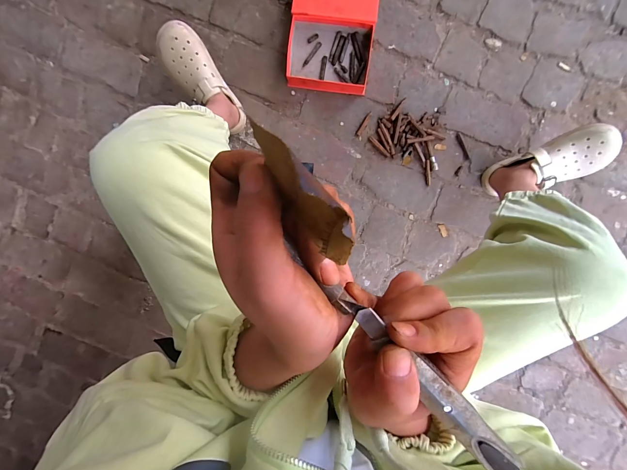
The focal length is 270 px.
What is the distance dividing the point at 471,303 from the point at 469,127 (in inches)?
21.91

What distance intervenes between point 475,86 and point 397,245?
466 mm

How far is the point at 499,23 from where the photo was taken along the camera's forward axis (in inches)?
27.77

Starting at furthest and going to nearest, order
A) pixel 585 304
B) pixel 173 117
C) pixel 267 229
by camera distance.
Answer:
1. pixel 173 117
2. pixel 585 304
3. pixel 267 229

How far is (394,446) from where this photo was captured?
0.236 m

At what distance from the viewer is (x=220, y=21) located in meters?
0.734

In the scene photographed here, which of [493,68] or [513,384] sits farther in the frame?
[513,384]

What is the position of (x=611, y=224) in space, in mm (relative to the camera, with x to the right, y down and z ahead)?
(806, -28, 743)

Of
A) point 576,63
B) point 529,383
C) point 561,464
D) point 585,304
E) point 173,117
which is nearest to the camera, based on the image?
point 561,464

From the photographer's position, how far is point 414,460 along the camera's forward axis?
0.220 meters

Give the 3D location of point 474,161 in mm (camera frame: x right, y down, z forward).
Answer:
(437, -200, 747)

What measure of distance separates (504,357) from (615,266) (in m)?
0.165

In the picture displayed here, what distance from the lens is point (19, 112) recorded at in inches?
31.65

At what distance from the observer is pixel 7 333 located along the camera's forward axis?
0.887m

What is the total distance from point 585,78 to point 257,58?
85.8cm

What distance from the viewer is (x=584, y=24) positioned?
2.284 feet

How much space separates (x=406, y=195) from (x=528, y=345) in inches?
19.07

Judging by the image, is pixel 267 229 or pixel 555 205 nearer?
pixel 267 229

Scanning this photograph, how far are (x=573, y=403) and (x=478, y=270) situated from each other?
0.792 metres

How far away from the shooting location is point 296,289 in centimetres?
12.8

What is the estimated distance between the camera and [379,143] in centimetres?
74.8

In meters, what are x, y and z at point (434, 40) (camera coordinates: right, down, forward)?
(0.317, -0.507, 0.718)

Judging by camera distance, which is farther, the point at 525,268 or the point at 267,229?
the point at 525,268
